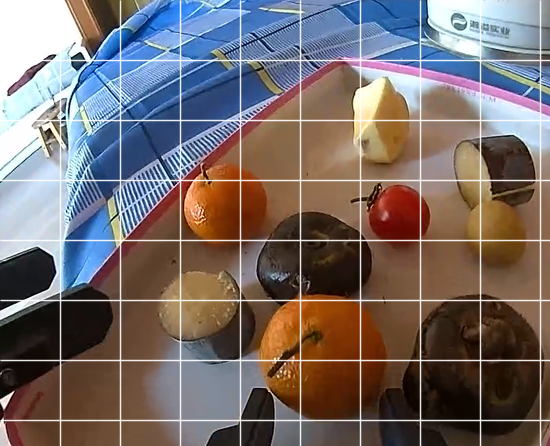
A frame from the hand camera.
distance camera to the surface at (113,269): 6.5in
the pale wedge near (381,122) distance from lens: 7.0in
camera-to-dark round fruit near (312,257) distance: 5.3in
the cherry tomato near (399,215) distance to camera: 5.7in
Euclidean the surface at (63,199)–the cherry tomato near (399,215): 64.5in
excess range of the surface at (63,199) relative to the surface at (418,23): 42.8in
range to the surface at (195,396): 5.3in
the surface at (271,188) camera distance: 8.1in
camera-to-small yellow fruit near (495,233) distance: 5.0in
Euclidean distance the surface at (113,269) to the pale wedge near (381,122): 5.8in
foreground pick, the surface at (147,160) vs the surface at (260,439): the surface at (260,439)
